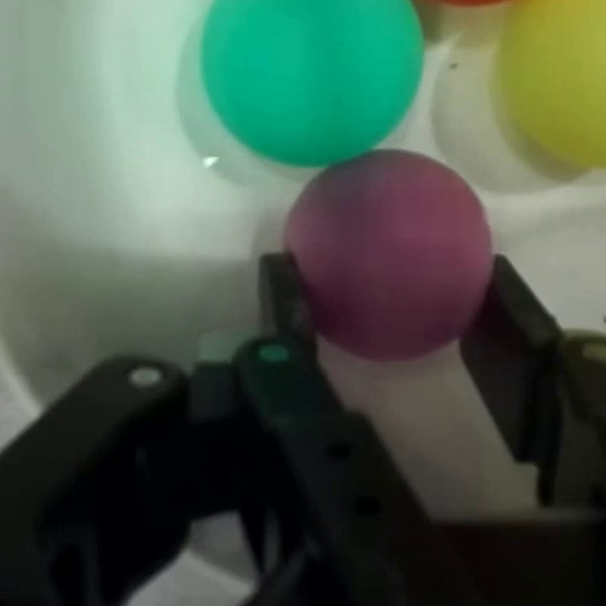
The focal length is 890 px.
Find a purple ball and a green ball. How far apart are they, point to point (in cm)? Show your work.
Purple ball: pixel (386, 219), depth ≈ 15.1 cm
Green ball: pixel (311, 41), depth ≈ 15.2 cm
Offset across the image ≈ 3.3 cm
Depth offset = 15.2 - 15.1 = 0.1 cm
Distance = √(offset across the image² + depth offset²) = √(3.3² + 0.1²) = 3.3 cm
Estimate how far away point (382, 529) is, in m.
0.09
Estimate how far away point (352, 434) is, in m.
0.10
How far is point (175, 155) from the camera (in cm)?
17.8
